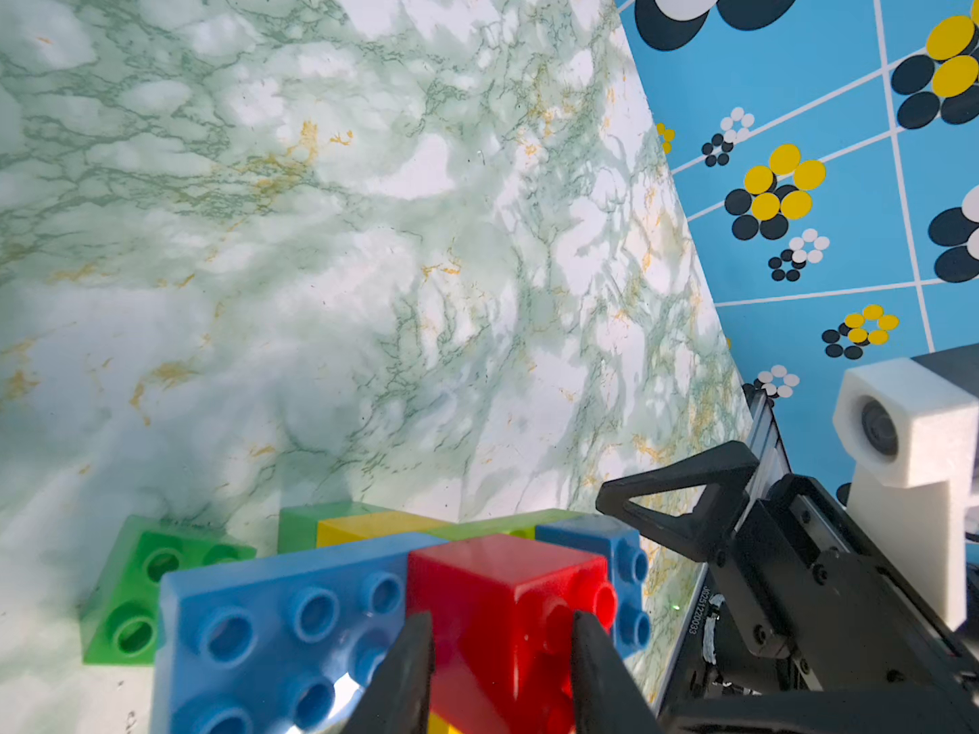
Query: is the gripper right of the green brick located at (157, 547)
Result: yep
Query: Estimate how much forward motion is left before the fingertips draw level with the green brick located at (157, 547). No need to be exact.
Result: 3cm
